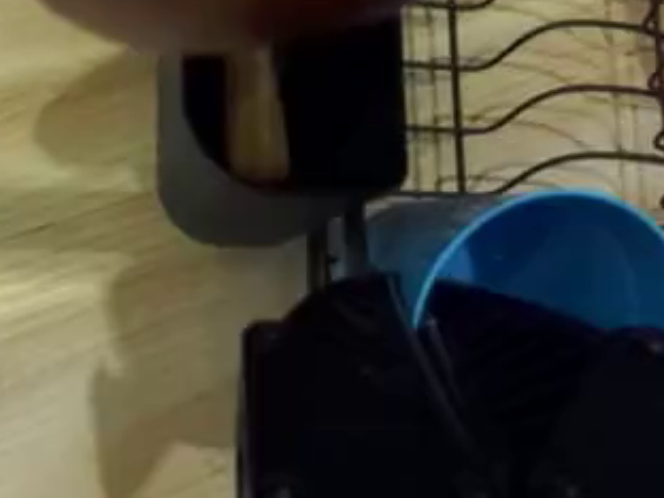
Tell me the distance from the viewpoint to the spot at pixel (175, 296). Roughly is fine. 290 mm
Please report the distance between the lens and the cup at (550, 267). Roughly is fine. 240 mm
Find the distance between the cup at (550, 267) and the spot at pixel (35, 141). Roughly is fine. 184 mm
